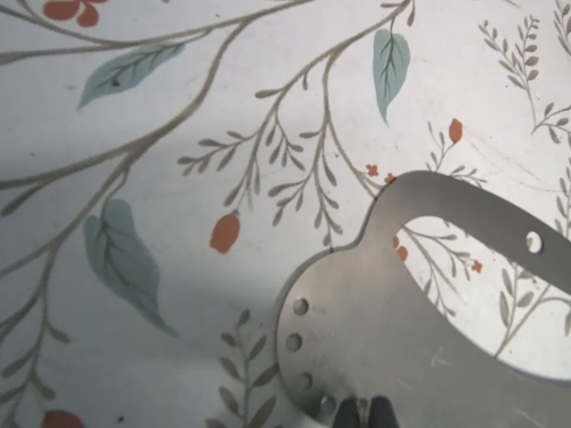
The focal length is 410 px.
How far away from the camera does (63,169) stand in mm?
109

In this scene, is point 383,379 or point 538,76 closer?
point 383,379

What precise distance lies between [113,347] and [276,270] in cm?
4.0

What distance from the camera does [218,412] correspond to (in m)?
0.107

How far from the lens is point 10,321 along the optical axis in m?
0.102

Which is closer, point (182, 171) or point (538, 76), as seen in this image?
point (182, 171)

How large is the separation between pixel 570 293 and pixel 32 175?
0.167m

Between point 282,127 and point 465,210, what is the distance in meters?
0.067

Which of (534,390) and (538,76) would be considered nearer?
(534,390)

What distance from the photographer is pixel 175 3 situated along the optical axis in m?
0.122

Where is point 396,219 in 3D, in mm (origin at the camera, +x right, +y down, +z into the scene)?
(36, 2, 126)

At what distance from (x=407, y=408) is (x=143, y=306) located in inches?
2.94

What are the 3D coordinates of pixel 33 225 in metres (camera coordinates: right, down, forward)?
(-0.055, 0.002, 0.105)

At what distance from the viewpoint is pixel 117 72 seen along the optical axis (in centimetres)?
11.5

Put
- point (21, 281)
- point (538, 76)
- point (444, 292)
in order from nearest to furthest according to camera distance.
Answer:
point (21, 281) → point (444, 292) → point (538, 76)

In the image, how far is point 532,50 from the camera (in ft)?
0.506

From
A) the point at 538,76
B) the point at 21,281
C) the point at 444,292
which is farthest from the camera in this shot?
the point at 538,76

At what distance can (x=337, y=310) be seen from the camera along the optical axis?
117 mm

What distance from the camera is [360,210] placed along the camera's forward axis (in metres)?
0.124

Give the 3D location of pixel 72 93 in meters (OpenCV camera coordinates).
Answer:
(-0.050, -0.028, 0.112)

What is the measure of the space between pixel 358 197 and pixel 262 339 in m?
0.046

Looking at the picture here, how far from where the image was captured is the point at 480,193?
0.135 meters

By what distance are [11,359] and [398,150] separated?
0.108 meters
